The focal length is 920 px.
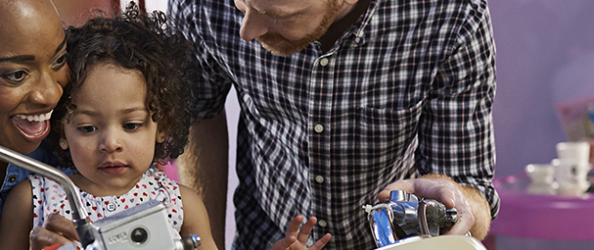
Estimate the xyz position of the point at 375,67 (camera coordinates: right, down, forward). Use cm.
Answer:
(14, -11, 174)

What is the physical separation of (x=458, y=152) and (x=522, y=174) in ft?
4.69

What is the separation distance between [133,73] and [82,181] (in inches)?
8.0

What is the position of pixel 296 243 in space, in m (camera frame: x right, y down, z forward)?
(0.00, 0.14, 1.11)

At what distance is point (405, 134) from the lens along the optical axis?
1782mm

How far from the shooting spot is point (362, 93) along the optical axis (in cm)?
175

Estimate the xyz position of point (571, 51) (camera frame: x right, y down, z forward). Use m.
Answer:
(0.86, -0.23, 3.03)

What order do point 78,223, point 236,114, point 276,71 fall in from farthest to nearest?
point 236,114, point 276,71, point 78,223

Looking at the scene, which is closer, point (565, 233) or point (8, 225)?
point (8, 225)

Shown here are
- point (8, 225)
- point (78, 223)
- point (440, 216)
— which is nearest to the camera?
point (78, 223)

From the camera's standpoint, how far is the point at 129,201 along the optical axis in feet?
4.71

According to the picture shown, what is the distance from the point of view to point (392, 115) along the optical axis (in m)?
1.76

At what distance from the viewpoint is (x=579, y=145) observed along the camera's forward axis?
296 cm

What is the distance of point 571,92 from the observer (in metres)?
3.05

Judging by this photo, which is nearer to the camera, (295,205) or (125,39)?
(125,39)

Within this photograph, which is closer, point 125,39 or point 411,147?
point 125,39

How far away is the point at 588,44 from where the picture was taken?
119 inches

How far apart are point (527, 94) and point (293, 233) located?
2118 millimetres

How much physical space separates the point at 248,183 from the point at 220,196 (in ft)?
0.22

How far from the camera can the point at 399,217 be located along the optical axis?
1064 mm

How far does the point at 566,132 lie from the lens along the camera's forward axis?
306 cm

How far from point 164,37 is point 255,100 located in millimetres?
411

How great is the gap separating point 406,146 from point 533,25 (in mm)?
1378
